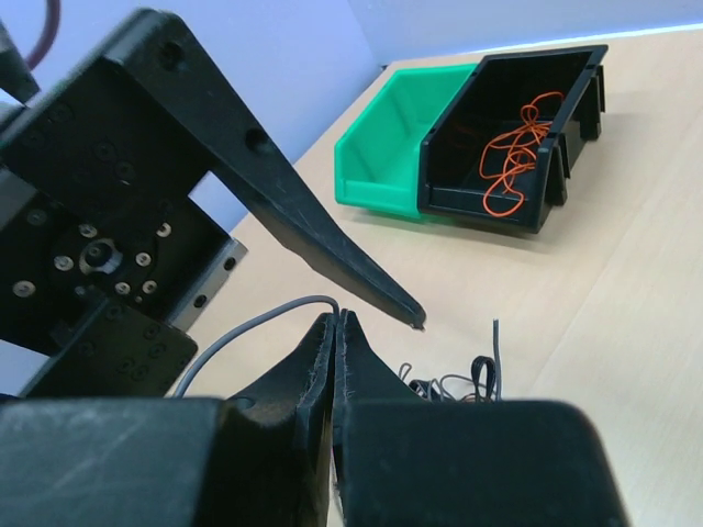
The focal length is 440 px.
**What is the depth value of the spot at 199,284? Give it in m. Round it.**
Roughly 0.18 m

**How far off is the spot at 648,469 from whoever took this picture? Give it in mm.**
Roughly 240 mm

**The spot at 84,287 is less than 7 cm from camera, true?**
No

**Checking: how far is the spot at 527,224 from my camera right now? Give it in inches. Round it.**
Roughly 14 in

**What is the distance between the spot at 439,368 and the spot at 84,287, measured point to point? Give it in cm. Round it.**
Roughly 26 cm

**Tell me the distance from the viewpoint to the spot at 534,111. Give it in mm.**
Roughly 447 mm

